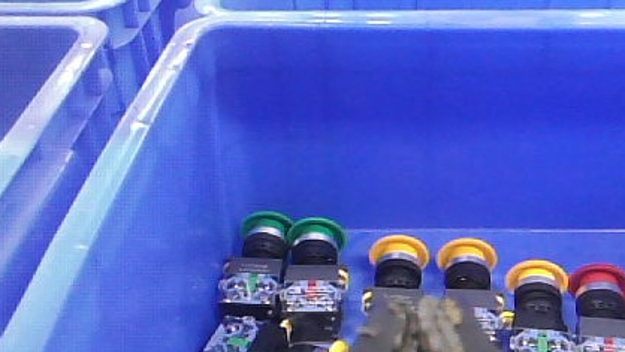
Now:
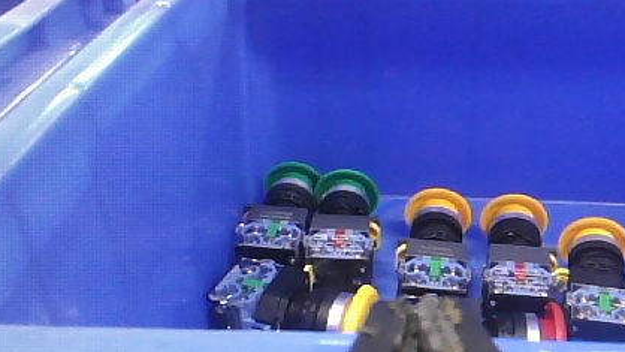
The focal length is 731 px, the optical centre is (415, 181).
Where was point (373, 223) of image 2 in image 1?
[341, 271]
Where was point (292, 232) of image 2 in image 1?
[269, 285]
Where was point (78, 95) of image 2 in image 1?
[86, 251]
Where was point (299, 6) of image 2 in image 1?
[266, 75]
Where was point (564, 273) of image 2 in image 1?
[509, 316]
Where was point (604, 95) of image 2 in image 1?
[546, 142]
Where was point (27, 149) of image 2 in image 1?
[53, 322]
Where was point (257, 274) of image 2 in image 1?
[241, 333]
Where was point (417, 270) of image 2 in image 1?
hidden
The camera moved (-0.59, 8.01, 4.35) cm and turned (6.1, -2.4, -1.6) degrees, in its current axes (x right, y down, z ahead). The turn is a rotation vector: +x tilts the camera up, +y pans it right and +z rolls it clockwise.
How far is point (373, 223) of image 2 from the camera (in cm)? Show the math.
In image 1: (341, 271)
Lens distortion: small
Corrected for the turn = (341, 271) rotated by (-6.1, 2.4, 1.6) degrees = (367, 349)
Disparity in y = 349 - 223 = 126 px
Pixels from centre = 349 - 181 = 168 px
Depth = (focal length * move down - pixels from centre * move ahead) / disparity = (731 * 8.01 - 168 * 4.35) / 126 = (5855.31 - 730.8) / 126 = 5124.51 / 126 = 40.7 cm
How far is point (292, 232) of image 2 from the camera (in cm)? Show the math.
In image 1: (269, 285)
Lens distortion: small
Corrected for the turn = (269, 285) rotated by (-6.1, 2.4, 1.6) degrees = (294, 361)
Disparity in y = 361 - 232 = 129 px
Pixels from centre = 361 - 181 = 180 px
Depth = (focal length * move down - pixels from centre * move ahead) / disparity = (731 * 8.01 - 180 * 4.35) / 129 = (5855.31 - 783) / 129 = 5072.31 / 129 = 39.3 cm
